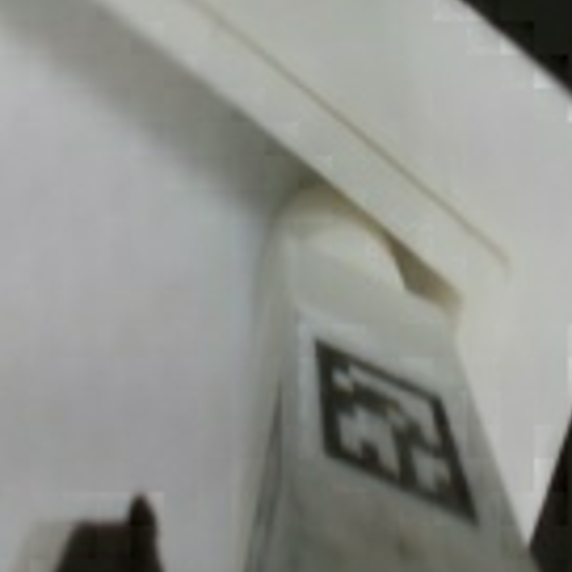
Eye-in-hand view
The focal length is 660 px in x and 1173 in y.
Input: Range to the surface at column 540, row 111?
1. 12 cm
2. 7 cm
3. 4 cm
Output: 1
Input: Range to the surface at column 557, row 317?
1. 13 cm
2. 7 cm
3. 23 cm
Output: 1
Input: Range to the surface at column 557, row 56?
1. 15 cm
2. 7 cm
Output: 1
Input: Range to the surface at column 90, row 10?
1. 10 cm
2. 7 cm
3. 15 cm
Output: 3
